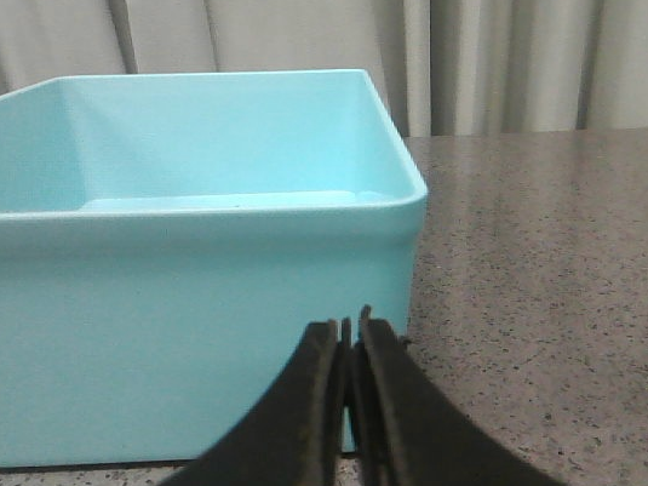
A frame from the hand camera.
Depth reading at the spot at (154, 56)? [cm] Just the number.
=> 63.6
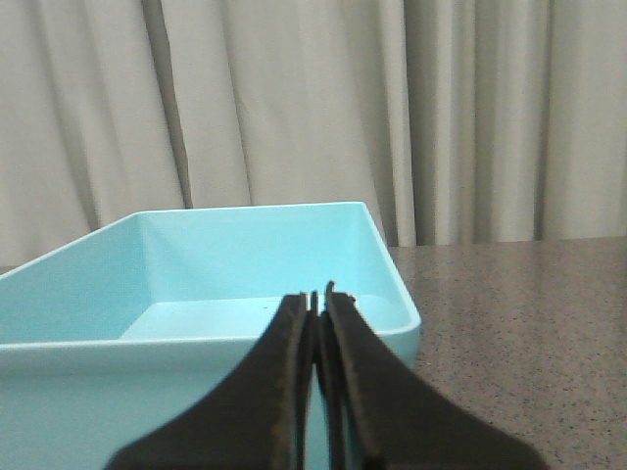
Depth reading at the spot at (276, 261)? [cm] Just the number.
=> 50.8
